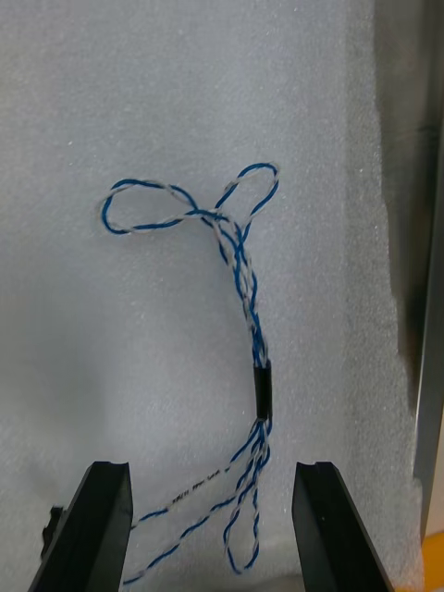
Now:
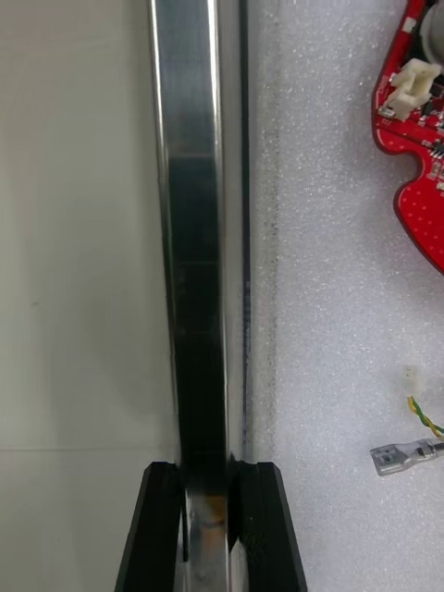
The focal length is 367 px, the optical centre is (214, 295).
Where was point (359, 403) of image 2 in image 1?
out of view
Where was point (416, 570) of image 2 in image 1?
out of view
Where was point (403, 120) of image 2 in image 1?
out of view
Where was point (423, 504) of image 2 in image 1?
out of view
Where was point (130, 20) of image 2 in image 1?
out of view
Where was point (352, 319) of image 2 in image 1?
out of view
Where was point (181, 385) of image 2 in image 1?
moved
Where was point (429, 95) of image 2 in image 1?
out of view
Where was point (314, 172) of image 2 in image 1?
out of view
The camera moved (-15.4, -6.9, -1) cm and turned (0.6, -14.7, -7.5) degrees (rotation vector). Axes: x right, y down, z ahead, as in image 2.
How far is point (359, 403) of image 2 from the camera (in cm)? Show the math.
Same point in image 1: out of view, so can't triangulate
Depth: about 10.8 cm
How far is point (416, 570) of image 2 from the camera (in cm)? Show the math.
Same point in image 1: out of view, so can't triangulate
Depth: about 12.7 cm
